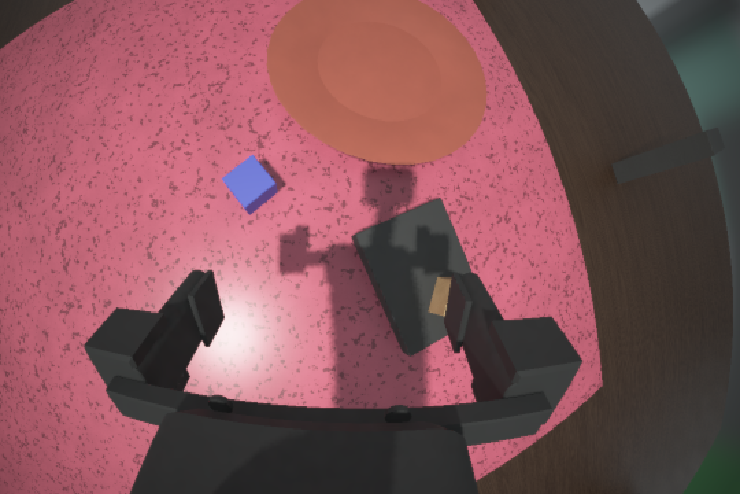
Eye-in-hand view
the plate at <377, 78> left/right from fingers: 1 in right
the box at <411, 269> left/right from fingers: 2 in right
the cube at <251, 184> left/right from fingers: 3 in left
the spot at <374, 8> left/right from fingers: 1 in right
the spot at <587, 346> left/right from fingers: 12 in right
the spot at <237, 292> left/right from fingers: 4 in left
